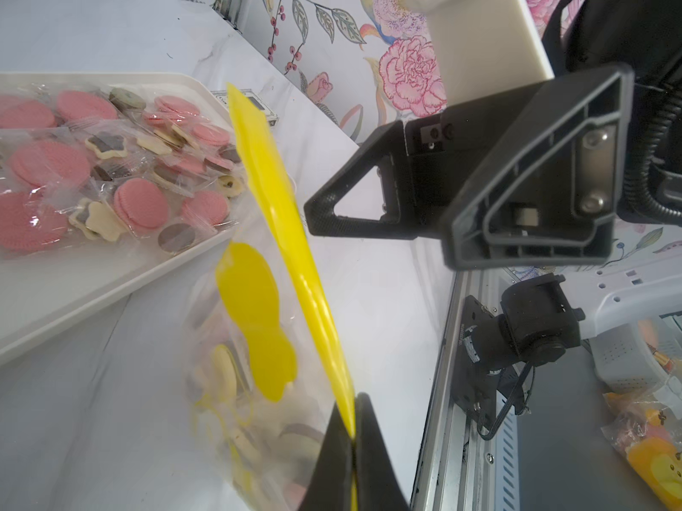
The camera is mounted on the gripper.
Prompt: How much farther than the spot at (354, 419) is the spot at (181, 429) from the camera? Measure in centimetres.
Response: 13.6cm

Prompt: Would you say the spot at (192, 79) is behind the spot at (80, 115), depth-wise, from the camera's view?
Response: Yes

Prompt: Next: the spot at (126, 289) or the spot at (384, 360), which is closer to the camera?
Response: The spot at (126, 289)

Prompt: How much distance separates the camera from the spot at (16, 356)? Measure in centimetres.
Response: 19.2cm

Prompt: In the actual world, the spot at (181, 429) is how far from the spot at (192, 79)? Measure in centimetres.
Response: 40.3cm

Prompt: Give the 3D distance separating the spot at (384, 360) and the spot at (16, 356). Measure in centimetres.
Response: 30.3cm

